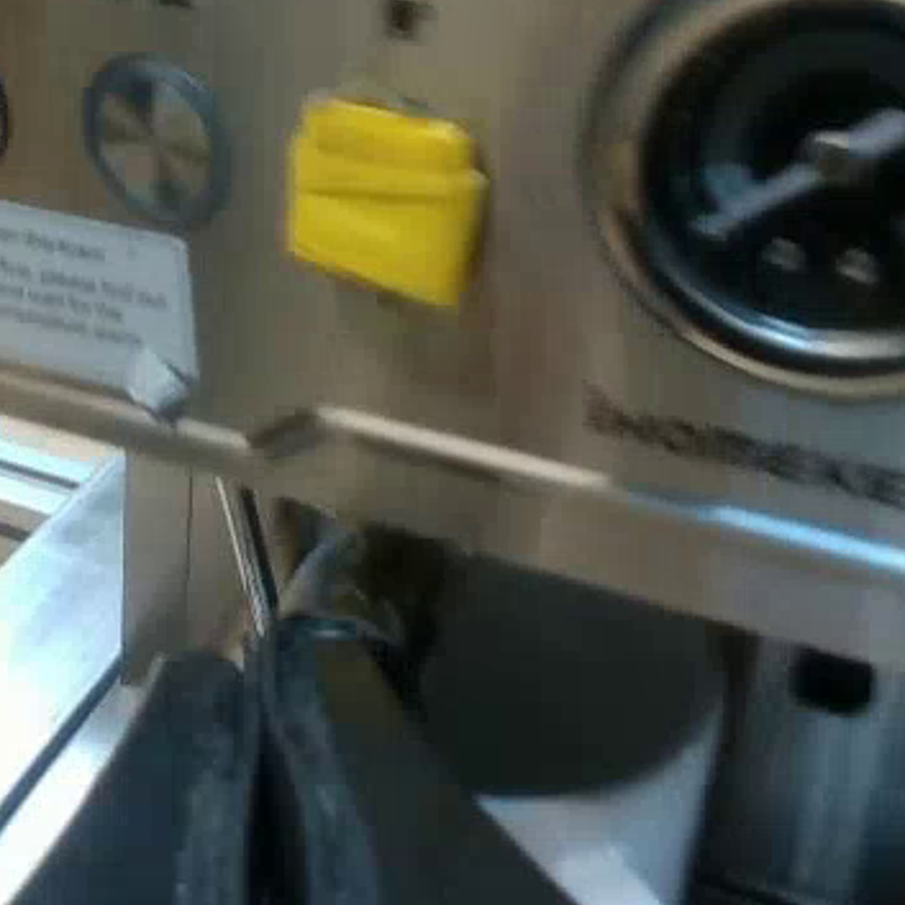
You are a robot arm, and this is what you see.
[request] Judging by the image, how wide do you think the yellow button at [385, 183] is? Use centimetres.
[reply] about 2.2 cm
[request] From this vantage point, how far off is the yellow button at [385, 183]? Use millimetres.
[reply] about 174 mm
